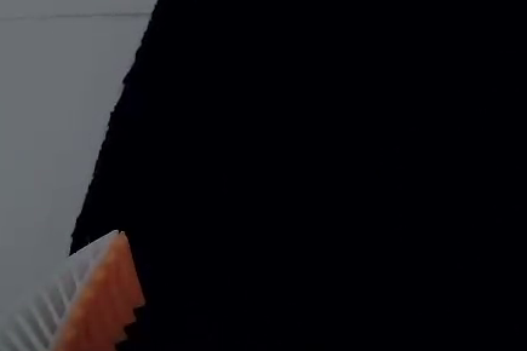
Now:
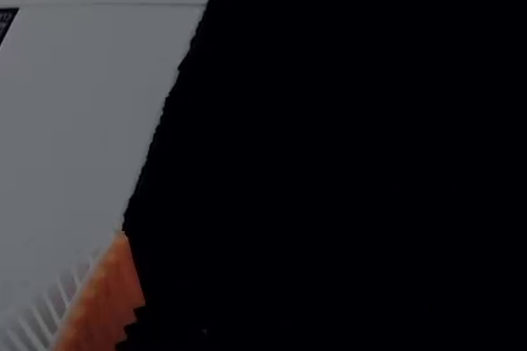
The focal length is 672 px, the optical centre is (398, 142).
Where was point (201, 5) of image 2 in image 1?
[144, 14]
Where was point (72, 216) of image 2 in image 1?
[24, 235]
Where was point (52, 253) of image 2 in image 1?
[6, 274]
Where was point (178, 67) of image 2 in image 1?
[123, 80]
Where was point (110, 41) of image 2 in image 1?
[60, 54]
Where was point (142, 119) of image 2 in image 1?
[90, 134]
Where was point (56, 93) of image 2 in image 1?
[7, 109]
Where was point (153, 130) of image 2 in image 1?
[101, 145]
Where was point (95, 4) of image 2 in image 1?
[45, 16]
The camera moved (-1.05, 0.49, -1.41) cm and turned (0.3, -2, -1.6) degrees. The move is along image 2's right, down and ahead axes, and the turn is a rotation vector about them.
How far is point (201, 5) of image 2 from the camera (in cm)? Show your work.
Match in image 1: (144, 14)
Lens distortion: too large to triangulate
Depth by eye ≈ 33.7 cm
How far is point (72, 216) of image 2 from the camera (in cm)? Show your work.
Match in image 1: (24, 235)
Lens distortion: too large to triangulate
Depth by eye ≈ 28.1 cm
